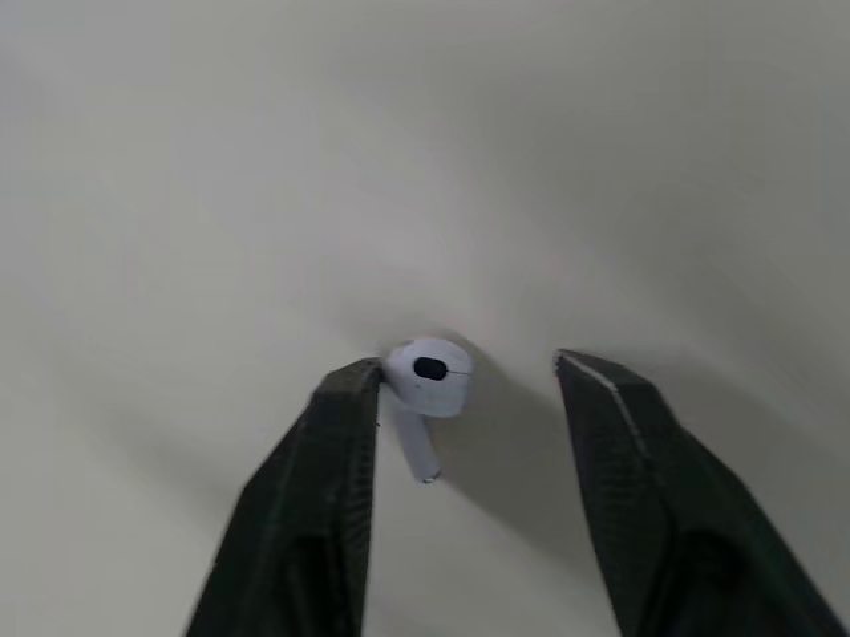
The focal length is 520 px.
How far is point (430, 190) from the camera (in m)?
0.11
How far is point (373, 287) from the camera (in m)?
0.11
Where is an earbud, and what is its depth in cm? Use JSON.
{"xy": [428, 369], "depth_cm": 10.8}
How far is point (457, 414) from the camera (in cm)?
10.9
